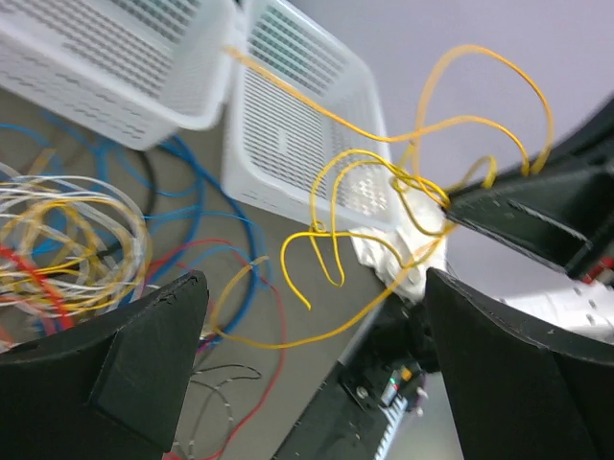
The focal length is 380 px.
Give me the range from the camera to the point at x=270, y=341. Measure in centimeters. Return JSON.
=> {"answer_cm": 43.8}
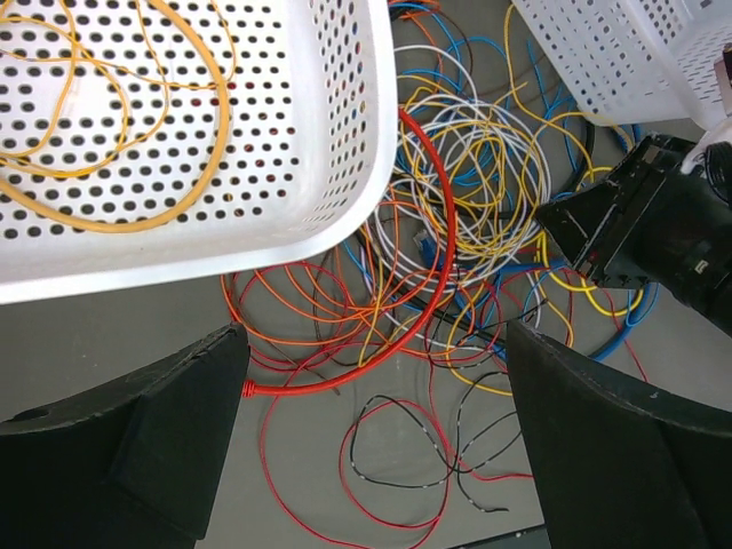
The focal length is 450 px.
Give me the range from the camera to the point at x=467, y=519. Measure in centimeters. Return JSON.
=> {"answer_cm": 35.9}
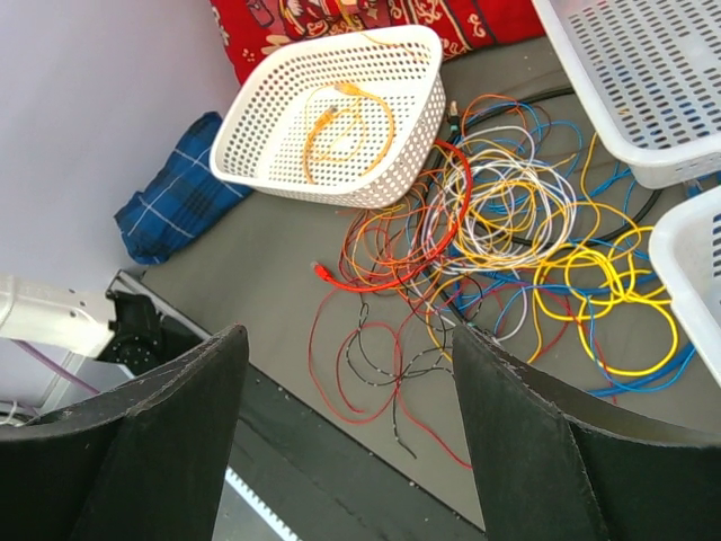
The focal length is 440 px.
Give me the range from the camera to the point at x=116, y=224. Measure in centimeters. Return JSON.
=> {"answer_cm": 81.4}
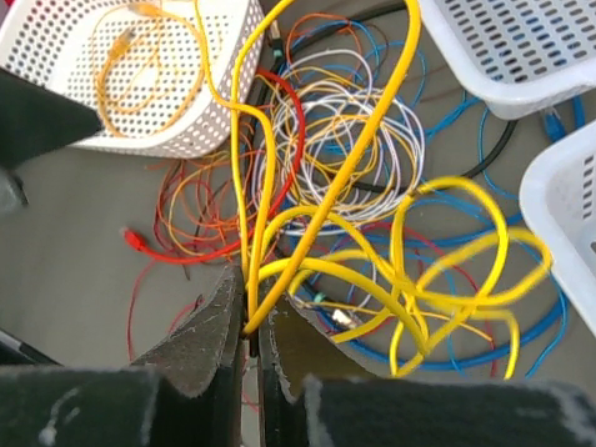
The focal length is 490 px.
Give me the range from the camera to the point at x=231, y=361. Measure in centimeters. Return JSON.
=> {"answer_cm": 8.1}
